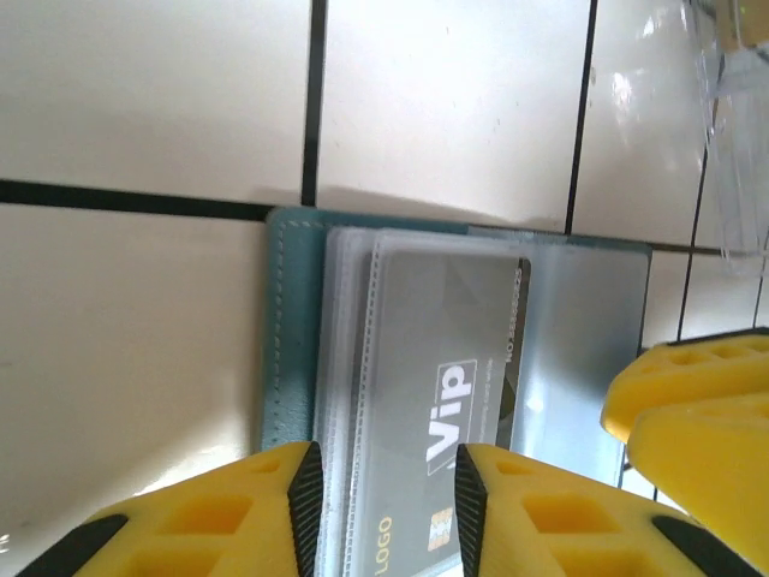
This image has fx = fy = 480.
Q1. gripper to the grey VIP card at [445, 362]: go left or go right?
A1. I'd say right.

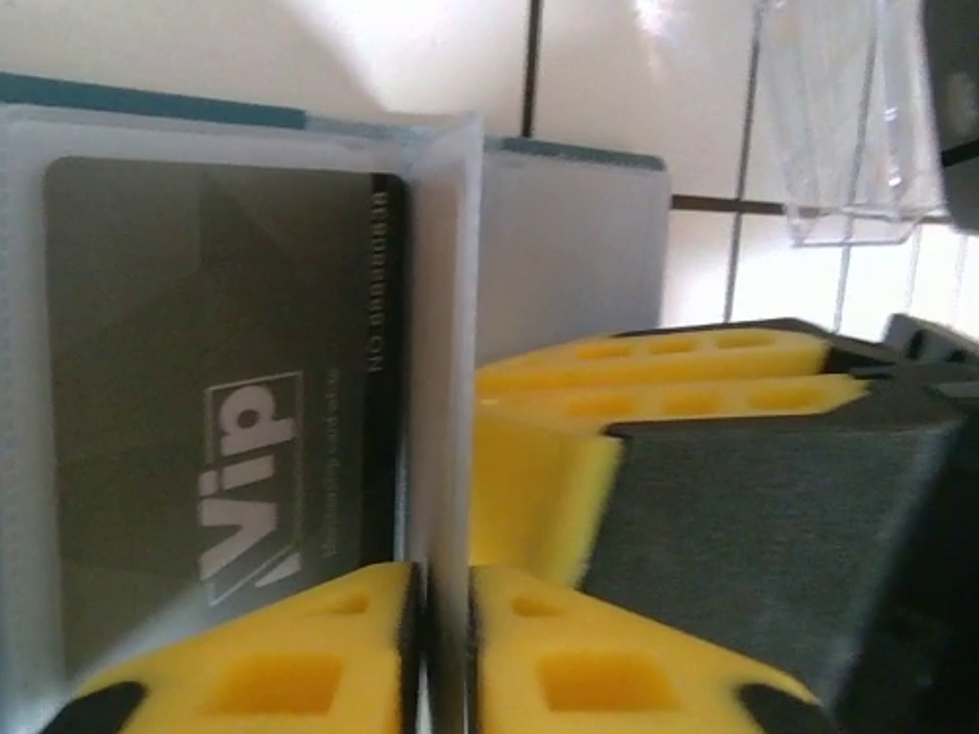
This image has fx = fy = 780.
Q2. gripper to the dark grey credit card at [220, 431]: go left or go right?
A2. I'd say left.

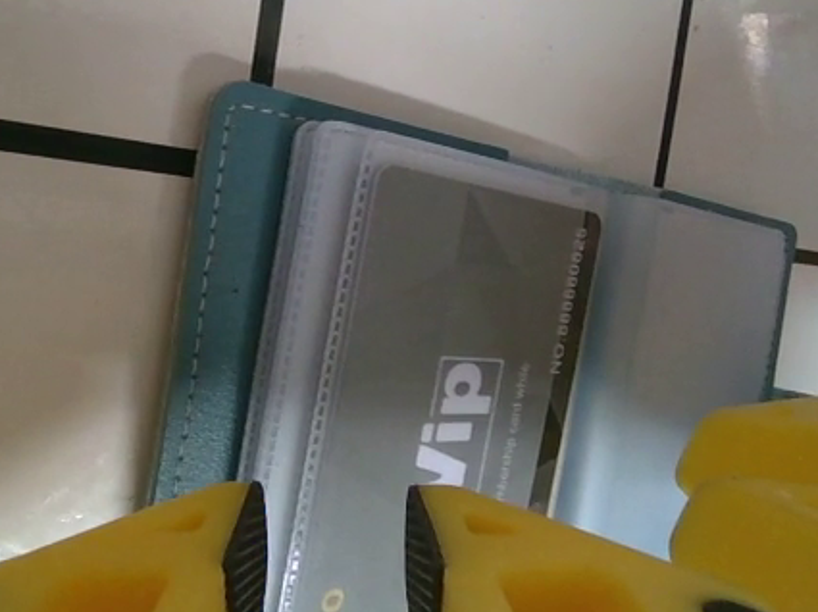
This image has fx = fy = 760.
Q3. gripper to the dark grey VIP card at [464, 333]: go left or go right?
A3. I'd say right.

